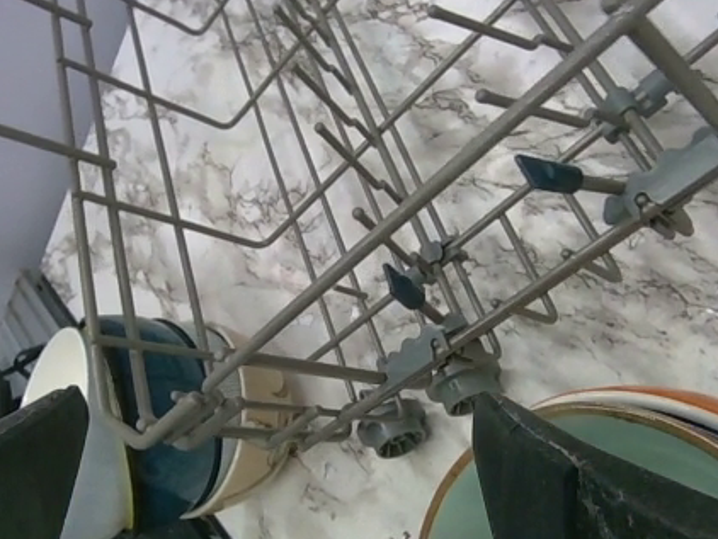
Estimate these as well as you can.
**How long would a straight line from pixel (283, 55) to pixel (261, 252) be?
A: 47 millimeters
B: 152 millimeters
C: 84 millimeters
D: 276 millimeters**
B

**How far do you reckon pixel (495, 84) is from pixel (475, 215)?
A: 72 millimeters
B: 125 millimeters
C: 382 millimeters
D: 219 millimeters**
A

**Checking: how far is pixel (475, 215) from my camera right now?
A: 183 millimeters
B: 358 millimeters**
B

